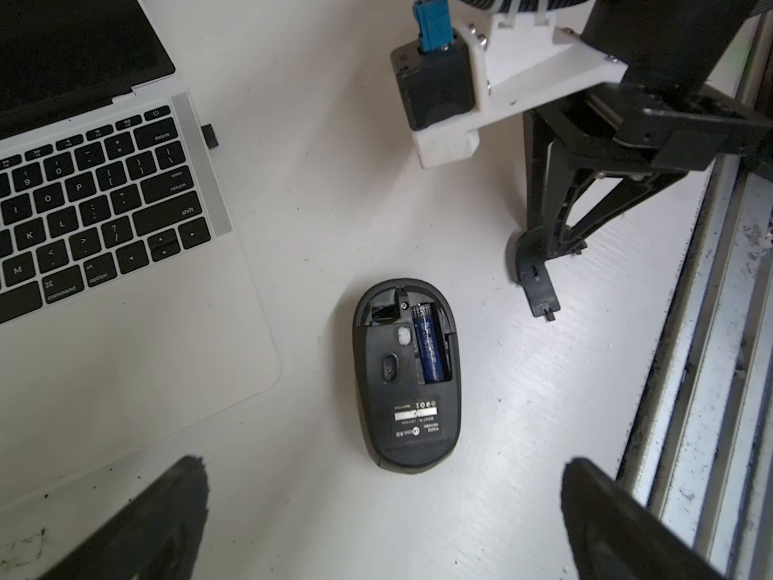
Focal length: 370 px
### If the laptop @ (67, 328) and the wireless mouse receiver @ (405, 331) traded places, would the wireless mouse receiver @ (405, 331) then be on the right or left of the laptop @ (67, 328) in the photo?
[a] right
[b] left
[b]

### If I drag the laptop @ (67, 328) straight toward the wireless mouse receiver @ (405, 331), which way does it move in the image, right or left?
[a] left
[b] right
[b]

